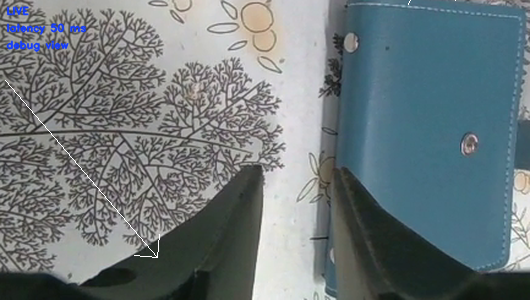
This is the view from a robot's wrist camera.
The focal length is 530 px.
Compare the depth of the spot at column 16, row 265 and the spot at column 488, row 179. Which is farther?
Farther: the spot at column 488, row 179
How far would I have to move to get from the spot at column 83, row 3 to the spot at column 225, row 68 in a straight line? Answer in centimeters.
Looks like 4.4 cm.
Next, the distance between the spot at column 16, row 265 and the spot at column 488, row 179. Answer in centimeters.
I'd say 16.2 cm.
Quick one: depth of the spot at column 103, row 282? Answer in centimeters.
Depth: 7.3 cm.
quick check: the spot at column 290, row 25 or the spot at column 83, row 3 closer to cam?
The spot at column 83, row 3, it seems.
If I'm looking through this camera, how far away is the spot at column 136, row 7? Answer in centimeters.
Approximately 14.9 cm.
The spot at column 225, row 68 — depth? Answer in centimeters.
It's roughly 16.4 cm from the lens.
